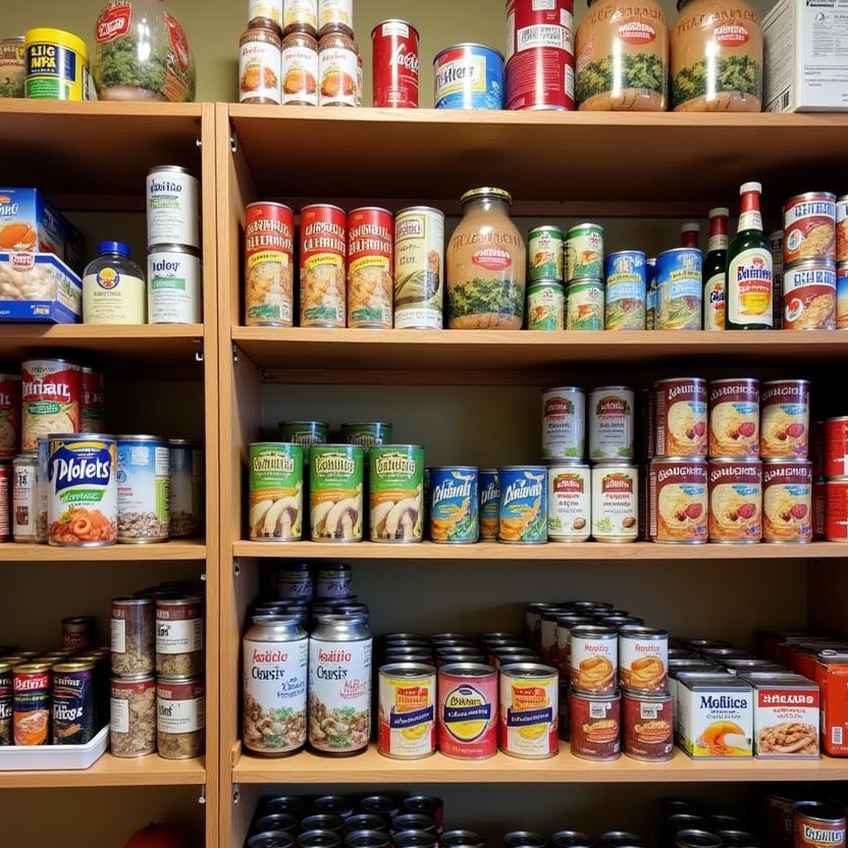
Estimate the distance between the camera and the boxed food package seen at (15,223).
119.0cm

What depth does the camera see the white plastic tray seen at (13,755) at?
115.6cm

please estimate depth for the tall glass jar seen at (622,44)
118.9cm

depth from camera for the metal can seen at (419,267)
118.0cm

